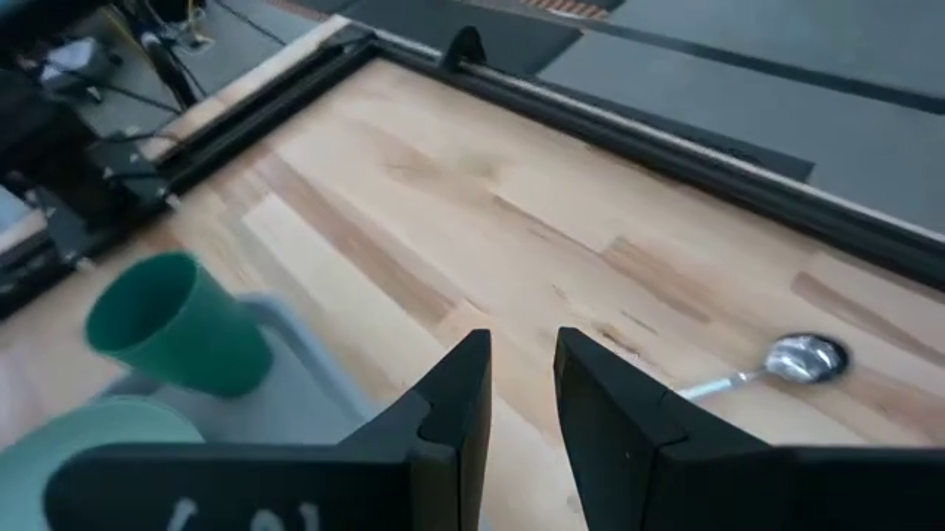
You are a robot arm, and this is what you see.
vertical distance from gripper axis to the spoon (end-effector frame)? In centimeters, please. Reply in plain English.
To line the gripper up with the spoon in its own frame, it must move 9.4 centimetres down.
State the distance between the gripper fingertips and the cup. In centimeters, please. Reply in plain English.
The distance from the fingertips to the cup is 27.4 centimetres.
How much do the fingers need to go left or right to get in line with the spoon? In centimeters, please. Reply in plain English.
To be in line with the spoon, the fingertips should slide 18.6 centimetres to the right.
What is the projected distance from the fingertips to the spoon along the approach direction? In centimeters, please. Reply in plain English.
Counting only the direction the gripper points, the spoon is ahead of the jaw tips by 14.9 centimetres.
